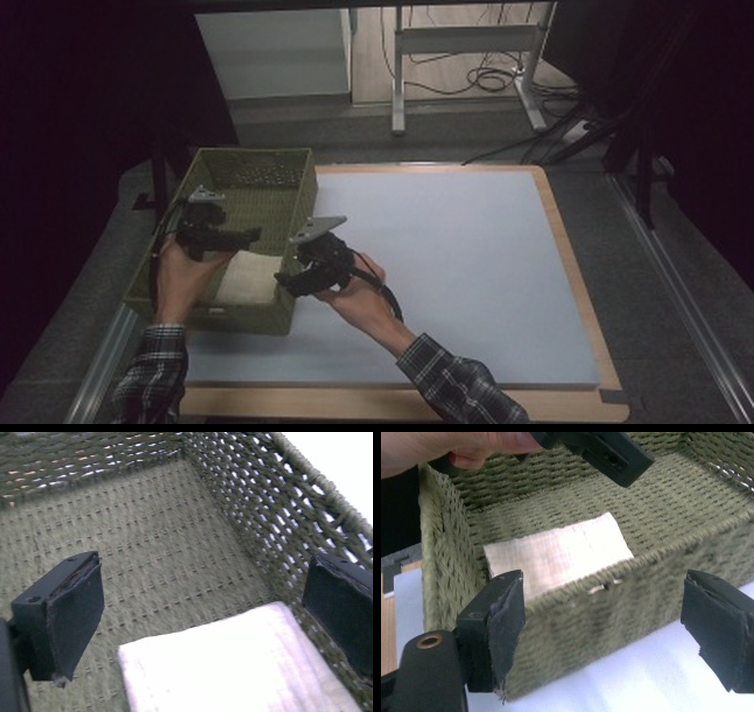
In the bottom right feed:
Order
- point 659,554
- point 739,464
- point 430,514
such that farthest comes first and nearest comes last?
point 739,464 > point 430,514 > point 659,554

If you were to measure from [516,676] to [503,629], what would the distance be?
103mm

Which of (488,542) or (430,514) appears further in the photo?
(488,542)

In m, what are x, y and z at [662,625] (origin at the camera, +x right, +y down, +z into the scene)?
(0.085, 0.047, 0.220)

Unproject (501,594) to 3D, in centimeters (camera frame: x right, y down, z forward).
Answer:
(-2.0, 0.7, 8.0)

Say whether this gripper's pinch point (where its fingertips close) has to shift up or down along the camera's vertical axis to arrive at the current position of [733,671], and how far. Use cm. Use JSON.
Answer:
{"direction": "down", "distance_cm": 2.3}

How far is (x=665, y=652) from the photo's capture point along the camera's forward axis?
0.701 feet

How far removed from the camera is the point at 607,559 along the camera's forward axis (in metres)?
0.25

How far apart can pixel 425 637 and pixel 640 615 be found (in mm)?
143

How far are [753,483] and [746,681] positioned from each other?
35.9cm

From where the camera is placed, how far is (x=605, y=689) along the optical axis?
0.20 m

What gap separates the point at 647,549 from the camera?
0.939ft

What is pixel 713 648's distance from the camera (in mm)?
78

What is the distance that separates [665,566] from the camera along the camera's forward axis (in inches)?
5.45

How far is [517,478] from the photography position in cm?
34.6

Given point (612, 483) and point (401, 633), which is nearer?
point (401, 633)

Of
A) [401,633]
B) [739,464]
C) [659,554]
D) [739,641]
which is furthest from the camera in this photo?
[739,464]

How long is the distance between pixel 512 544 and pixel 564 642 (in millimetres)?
149

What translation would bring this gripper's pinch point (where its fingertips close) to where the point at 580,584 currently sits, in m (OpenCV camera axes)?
(-0.009, -0.001, 0.009)

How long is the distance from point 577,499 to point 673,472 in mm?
160

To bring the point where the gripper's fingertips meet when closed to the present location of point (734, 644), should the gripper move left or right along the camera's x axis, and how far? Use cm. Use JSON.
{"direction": "right", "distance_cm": 3.2}

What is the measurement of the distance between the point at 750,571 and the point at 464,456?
0.819 feet

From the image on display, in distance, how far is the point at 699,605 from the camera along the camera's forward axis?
85mm

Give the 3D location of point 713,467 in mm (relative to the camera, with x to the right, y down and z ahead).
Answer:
(223, -159, 371)

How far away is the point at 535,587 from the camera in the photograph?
9.66 inches

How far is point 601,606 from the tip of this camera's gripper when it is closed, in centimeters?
3.4

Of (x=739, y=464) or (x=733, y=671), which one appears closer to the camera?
(x=733, y=671)
